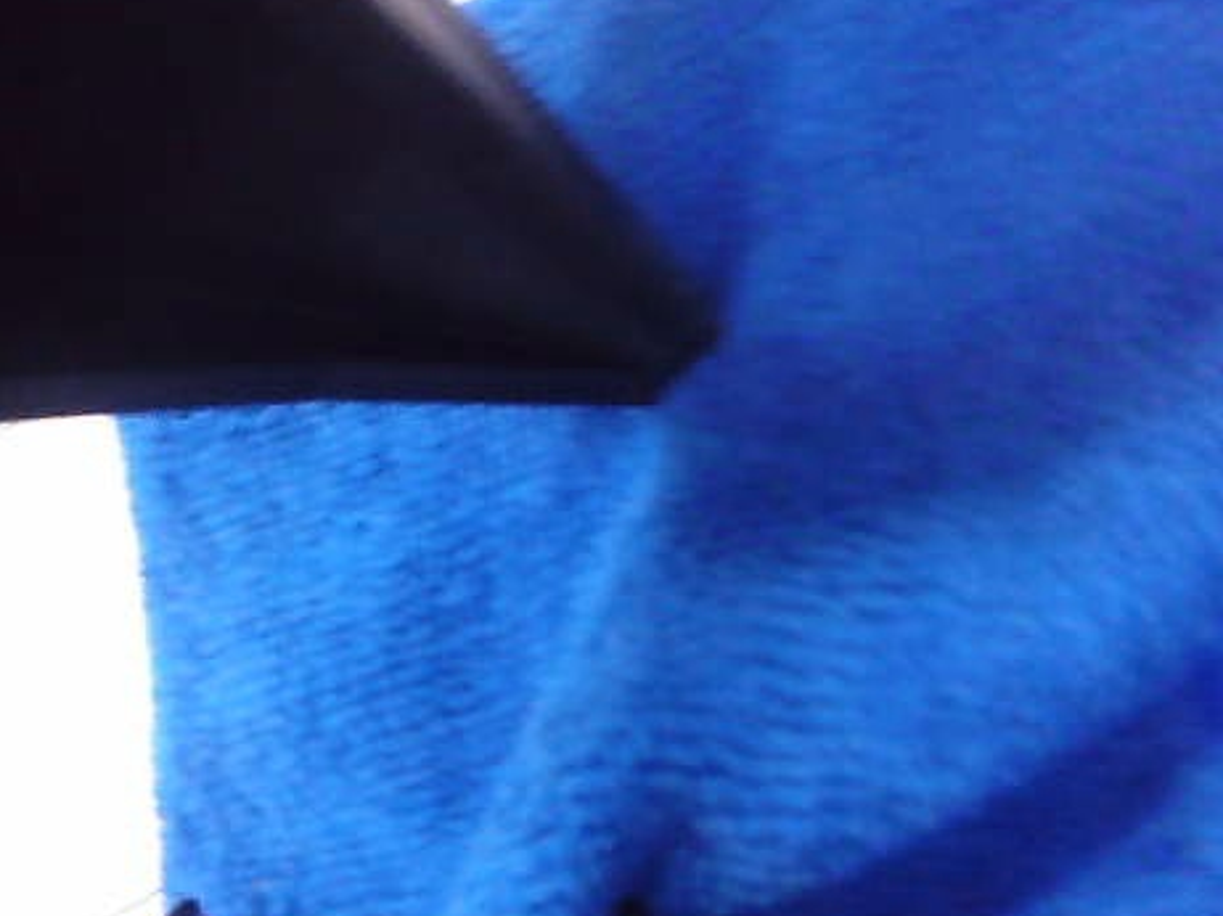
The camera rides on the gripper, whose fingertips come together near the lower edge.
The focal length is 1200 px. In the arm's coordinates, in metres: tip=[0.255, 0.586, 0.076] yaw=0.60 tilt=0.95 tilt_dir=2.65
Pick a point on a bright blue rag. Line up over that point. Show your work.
Bright blue rag: at (909, 657)
Where the gripper would land: (475, 902)
Error right in the picture ≈ 0.035 m
Error up in the picture ≈ 0.020 m
Picture right, in the arm's axes = (cos(yaw), sin(yaw)) = (cos(0.60), sin(0.60)) = (0.825, 0.565)
Picture up, in the arm's axes = (-sin(yaw), cos(yaw)) = (-0.565, 0.825)
Move = error right * picture right + error up * picture up = 0.035 * (0.825, 0.565) + 0.020 * (-0.565, 0.825) = (0.018, 0.036) m
New position = tip + move = (0.255, 0.586) + (0.018, 0.036) = (0.273, 0.622) m
Length of the move = sqrt(0.018^2 + 0.036^2) = 0.040 m
Lined up before the move (within 0.02 m)? 0.040 >= 0.02, so no
